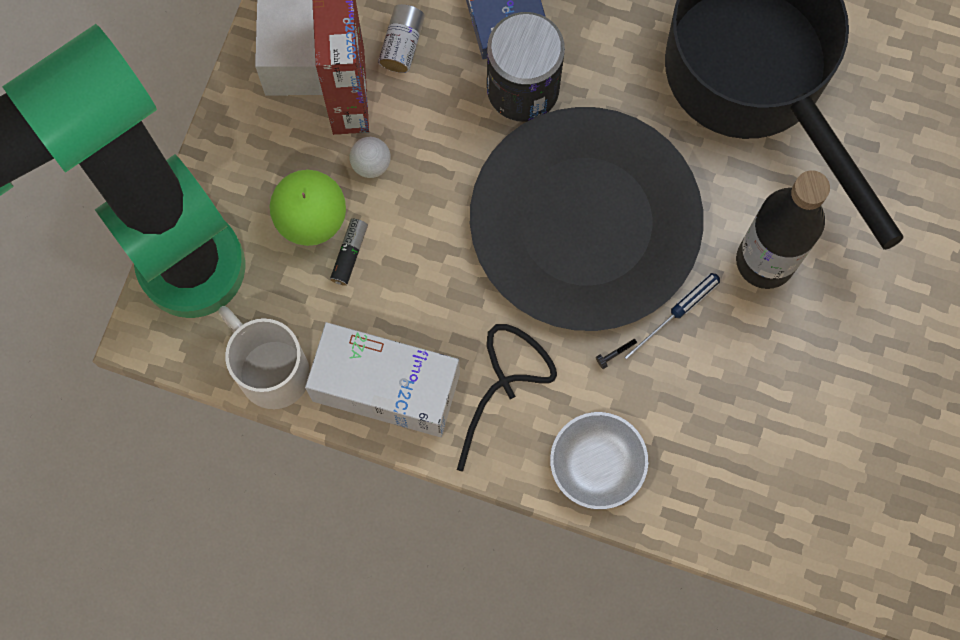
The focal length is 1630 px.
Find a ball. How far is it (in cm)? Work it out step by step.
Pixel: (370, 157)
Endpoints: (355, 143), (384, 171)
Size in pixels = sqrt((384 - 355)**2 + (171 - 143)**2) = 40 px
Real size ~ 3.9 cm
Distance = focal length * real size / size in pixels = 1630 * 3.9 / 40 = 158.9 cm
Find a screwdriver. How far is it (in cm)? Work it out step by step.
Pixel: (686, 303)
Endpoints: (625, 358), (717, 275)
Size in pixels = sqrt((717 - 625)**2 + (358 - 275)**2) = 124 px
Real size ~ 12.3 cm
Distance = focal length * real size / size in pixels = 1630 * 12.3 / 124 = 161.7 cm
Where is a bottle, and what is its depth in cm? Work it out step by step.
Pixel: (783, 232)
Endpoints: (759, 210), (813, 246)
Size in pixels = sqrt((813 - 759)**2 + (246 - 210)**2) = 65 px
Real size ~ 5.9 cm
Distance = focal length * real size / size in pixels = 1630 * 5.9 / 65 = 148.0 cm
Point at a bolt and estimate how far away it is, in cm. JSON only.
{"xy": [613, 354], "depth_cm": 158.9}
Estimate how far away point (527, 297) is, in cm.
159.8
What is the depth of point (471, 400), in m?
1.59
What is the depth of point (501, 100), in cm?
161.5
